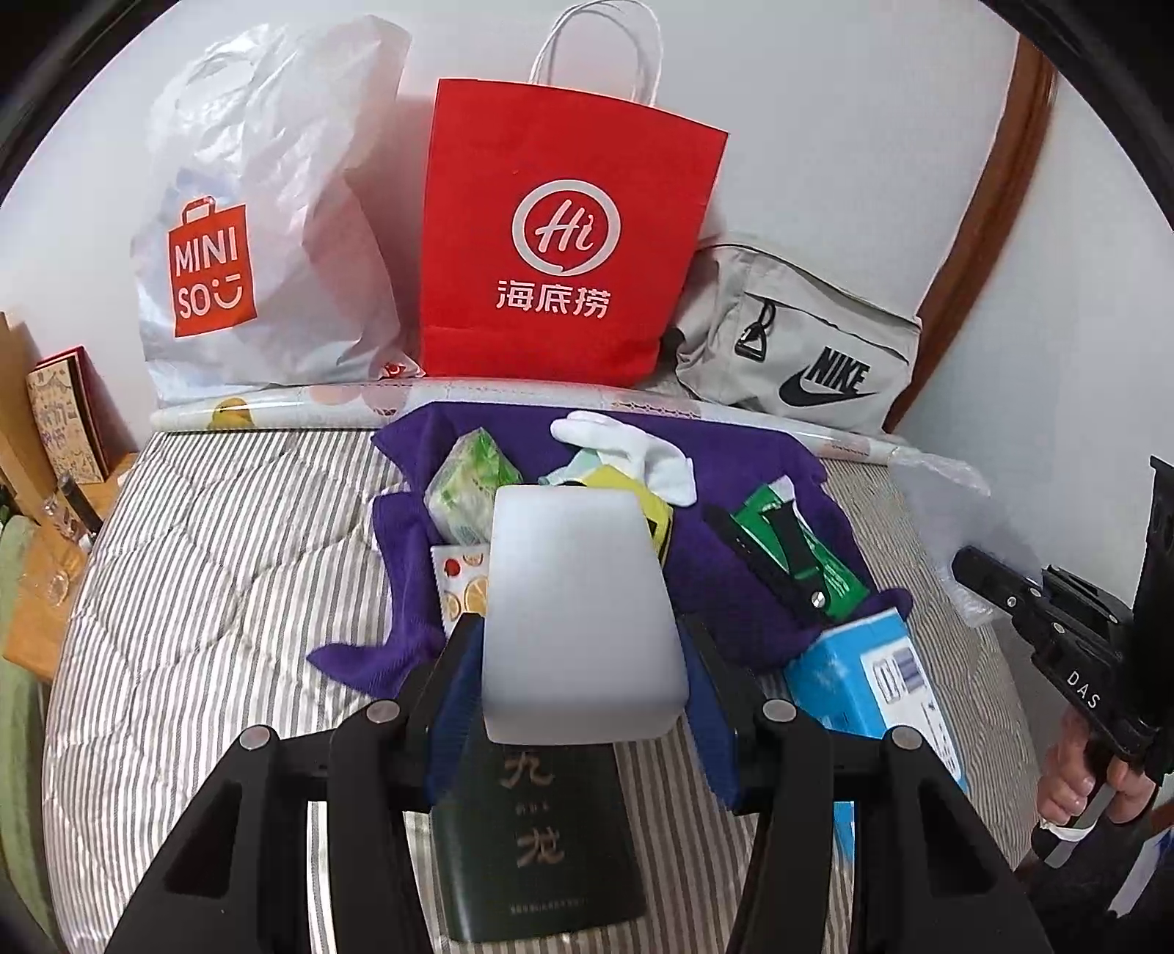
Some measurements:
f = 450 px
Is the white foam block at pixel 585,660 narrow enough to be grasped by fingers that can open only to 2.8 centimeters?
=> Nope
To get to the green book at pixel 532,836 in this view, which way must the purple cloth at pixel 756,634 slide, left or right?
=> left
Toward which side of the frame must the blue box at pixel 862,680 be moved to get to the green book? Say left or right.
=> left
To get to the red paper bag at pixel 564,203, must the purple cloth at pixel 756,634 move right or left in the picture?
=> left
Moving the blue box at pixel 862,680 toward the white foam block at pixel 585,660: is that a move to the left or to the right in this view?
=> left
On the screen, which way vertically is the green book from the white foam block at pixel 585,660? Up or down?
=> down
